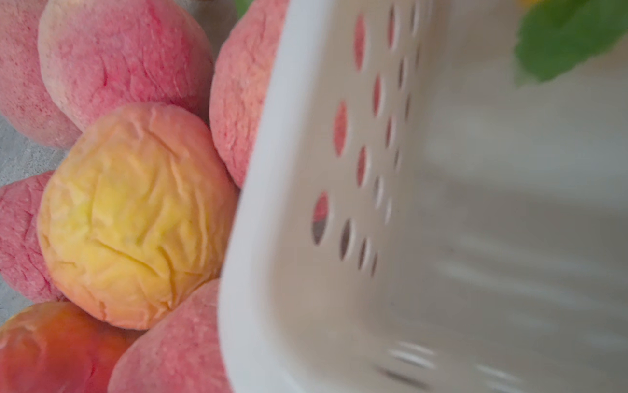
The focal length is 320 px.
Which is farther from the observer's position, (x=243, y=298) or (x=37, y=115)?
(x=37, y=115)

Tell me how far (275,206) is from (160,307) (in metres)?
0.062

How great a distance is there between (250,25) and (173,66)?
4.2 cm

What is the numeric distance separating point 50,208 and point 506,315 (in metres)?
0.140

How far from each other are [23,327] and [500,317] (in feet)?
0.496

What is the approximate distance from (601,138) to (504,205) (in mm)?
28

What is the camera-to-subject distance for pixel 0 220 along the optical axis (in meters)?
0.115

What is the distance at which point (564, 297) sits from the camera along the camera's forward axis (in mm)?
102

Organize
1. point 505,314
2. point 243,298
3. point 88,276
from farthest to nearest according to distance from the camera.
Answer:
point 505,314 → point 88,276 → point 243,298

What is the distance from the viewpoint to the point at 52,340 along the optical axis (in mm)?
85

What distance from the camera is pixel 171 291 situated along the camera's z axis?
8.6cm

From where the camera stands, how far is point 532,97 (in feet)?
0.393

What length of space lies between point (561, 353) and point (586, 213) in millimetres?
37

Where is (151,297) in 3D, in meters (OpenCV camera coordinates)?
(-0.047, 0.027, 0.085)

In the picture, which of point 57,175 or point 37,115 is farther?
point 37,115

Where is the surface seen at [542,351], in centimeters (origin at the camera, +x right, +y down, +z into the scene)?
(6.2, 4.0, 9.9)

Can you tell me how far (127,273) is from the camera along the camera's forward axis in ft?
0.267

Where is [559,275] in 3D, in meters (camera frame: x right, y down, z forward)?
(0.067, 0.022, 0.103)

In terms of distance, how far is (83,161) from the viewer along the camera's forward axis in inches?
3.47

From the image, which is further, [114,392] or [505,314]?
[505,314]

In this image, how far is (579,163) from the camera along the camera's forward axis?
11.1cm

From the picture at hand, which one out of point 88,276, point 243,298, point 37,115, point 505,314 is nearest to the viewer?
point 243,298

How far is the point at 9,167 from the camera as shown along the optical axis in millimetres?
230
